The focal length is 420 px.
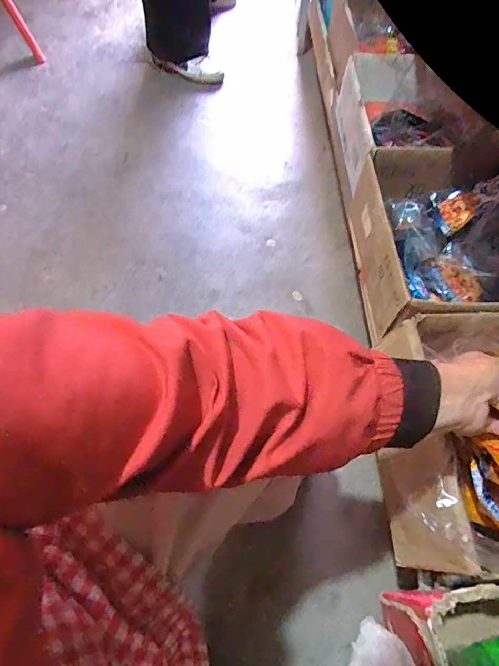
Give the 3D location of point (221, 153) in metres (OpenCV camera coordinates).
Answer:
(-0.076, -0.492, 1.140)

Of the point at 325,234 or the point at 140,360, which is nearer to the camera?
the point at 140,360

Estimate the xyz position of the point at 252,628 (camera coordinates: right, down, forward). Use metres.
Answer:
(0.005, 0.450, 0.632)

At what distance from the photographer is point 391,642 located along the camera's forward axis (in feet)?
0.884

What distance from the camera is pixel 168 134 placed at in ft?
3.543

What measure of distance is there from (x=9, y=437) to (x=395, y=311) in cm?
49.1

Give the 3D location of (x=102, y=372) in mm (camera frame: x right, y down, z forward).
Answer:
(-66, 18, 186)

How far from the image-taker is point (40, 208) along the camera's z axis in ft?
3.191

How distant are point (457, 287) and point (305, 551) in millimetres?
486

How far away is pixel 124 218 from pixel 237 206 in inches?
10.53

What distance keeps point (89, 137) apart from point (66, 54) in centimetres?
38.2

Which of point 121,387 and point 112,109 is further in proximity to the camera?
point 112,109

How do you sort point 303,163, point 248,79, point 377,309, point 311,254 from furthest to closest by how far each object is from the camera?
1. point 248,79
2. point 303,163
3. point 311,254
4. point 377,309

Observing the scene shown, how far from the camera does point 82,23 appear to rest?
4.134 ft

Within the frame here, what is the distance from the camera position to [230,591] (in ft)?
2.125

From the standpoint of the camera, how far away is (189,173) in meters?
1.043

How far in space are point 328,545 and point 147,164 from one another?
0.939 m

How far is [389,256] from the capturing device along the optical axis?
556 millimetres

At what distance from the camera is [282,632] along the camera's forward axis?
0.630 m

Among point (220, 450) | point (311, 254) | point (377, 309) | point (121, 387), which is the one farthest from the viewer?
point (311, 254)

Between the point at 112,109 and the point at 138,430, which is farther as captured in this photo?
the point at 112,109

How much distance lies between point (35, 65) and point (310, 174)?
2.813 feet

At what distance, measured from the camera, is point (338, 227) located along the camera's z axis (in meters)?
0.970
